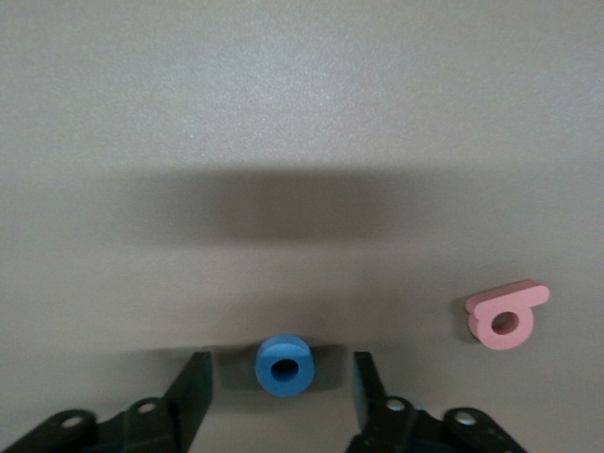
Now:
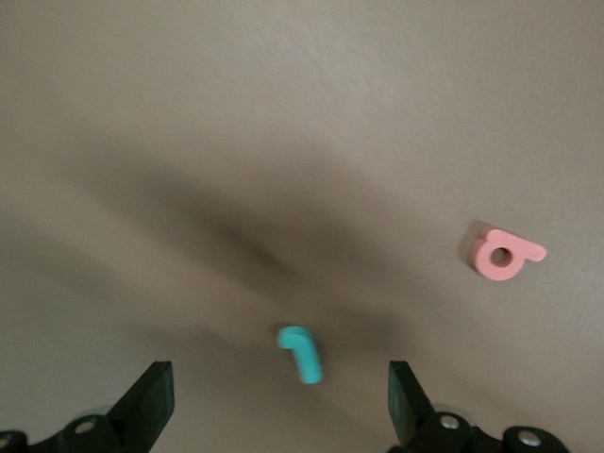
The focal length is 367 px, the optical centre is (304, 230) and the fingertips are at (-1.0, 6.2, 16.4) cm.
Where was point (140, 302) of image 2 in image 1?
out of view
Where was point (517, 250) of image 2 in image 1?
[516, 307]
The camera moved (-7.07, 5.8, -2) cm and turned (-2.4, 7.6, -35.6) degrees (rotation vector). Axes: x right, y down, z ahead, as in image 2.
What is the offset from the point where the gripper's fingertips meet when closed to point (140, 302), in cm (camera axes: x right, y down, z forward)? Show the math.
In image 1: out of view, so can't triangulate
Depth ≈ 19.5 cm
Right of the camera = (x - centre x) * depth / focal length = (140 - 304) * 19.5 / 367 = -8.7 cm
Down from the camera = (y - centre y) * depth / focal length = (302 - 230) * 19.5 / 367 = 3.8 cm
Offset = (right, down, depth) - fingertips = (-8.7, 3.8, 19.5) - (-1.0, 6.2, 16.4) = (-7.7, -2.4, 3.1) cm
Between the fingers? no
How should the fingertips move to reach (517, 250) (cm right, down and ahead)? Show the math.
In image 1: (516, 307)
Lens distortion: small
Corrected for the turn = (516, 307) rotated by (2.4, -7.6, 35.6) degrees = (383, 376)
Parallax in x = 383 - 517 = -134 px
Pixels from centre = 383 - 304 = 79 px
Depth = (focal length * move right - pixels from centre * move ahead) / parallax = (367 * (-7.07) - 79 * (-2)) / (-134) = (-2594.69 - (-158)) / (-134) = -2436.69 / (-134) = 18.2 cm
Right of the camera = (x - centre x) * depth / focal length = (517 - 304) * 18.2 / 367 = 10.6 cm
Down from the camera = (y - centre y) * depth / focal length = (250 - 230) * 18.2 / 367 = 1.0 cm
Offset = (right, down, depth) - fingertips = (10.6, 1.0, 18.2) - (-1.0, 6.2, 16.4) = (11.6, -5.2, 1.8) cm
Between the fingers? no
